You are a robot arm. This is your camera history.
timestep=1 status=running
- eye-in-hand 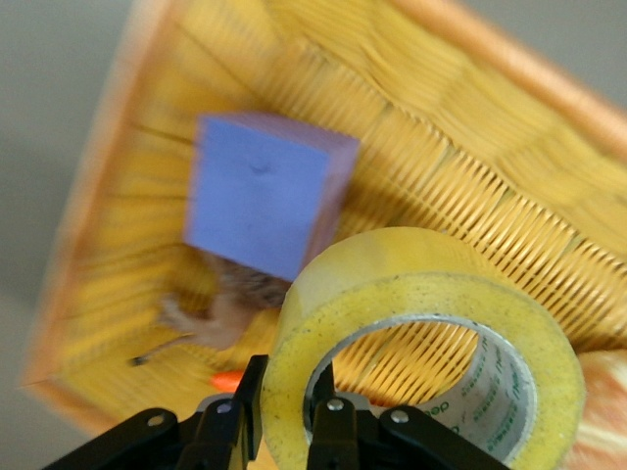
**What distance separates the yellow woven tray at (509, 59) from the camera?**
13.0 cm

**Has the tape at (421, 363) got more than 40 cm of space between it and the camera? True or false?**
False

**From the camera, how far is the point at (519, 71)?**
13.1 cm

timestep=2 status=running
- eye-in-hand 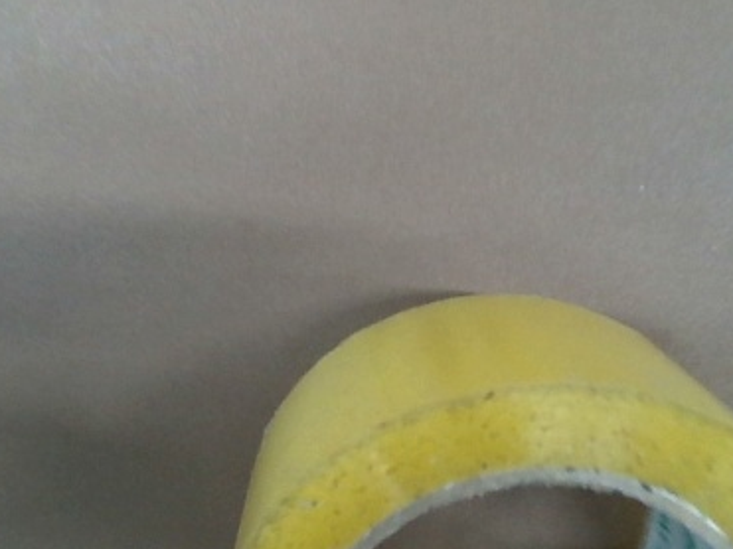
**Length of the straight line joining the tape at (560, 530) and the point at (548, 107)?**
9.8 cm

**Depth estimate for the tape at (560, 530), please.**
18.1 cm

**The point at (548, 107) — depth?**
17.2 cm

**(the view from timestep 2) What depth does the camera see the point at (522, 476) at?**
11.9 cm

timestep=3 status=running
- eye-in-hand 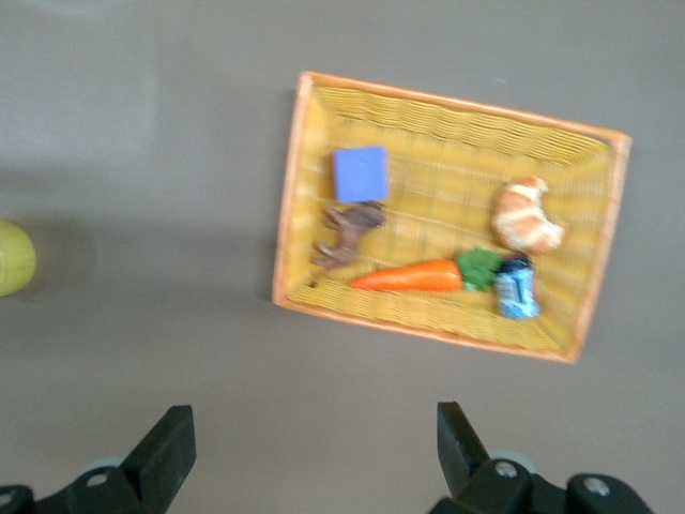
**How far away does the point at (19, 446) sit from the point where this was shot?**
60.2 cm

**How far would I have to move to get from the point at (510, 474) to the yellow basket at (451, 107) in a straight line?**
44.4 cm

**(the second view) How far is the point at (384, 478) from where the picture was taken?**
11.9 cm

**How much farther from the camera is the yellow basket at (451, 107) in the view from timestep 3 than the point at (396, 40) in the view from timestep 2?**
30.0 cm

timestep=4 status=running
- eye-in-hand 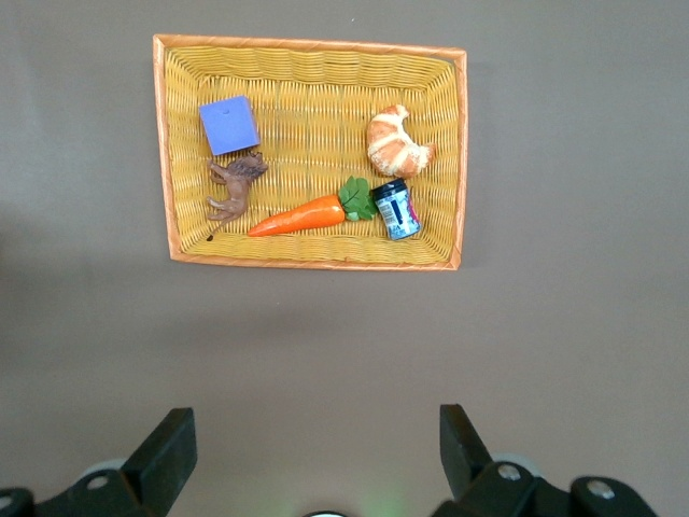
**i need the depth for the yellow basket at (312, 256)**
57.3 cm

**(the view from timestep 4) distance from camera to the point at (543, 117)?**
59.4 cm

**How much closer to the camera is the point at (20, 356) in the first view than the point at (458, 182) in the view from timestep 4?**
26.6 cm

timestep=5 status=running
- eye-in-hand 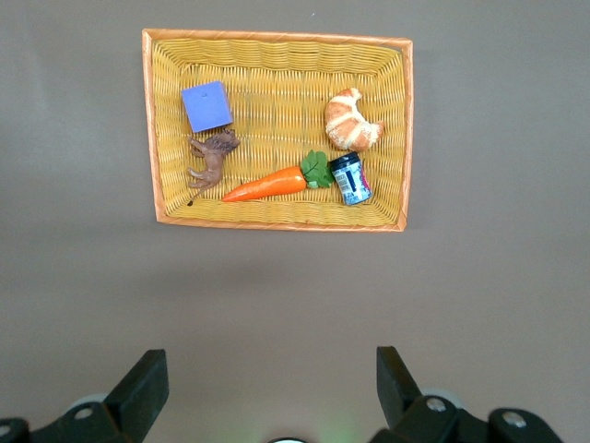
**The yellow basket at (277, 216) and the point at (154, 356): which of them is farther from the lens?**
The yellow basket at (277, 216)

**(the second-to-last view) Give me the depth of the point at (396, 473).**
67.0 cm

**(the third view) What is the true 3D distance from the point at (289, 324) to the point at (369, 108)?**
30.3 cm

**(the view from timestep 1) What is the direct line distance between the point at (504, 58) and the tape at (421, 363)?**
18.2 cm

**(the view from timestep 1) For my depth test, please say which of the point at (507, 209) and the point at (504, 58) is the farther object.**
The point at (507, 209)

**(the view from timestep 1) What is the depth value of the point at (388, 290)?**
11.5 cm

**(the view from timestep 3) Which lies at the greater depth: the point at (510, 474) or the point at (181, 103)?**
The point at (181, 103)

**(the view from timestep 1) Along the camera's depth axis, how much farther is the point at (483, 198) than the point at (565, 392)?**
8.1 cm

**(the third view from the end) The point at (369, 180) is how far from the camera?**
49.3 cm

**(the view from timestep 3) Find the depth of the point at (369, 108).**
50.4 cm

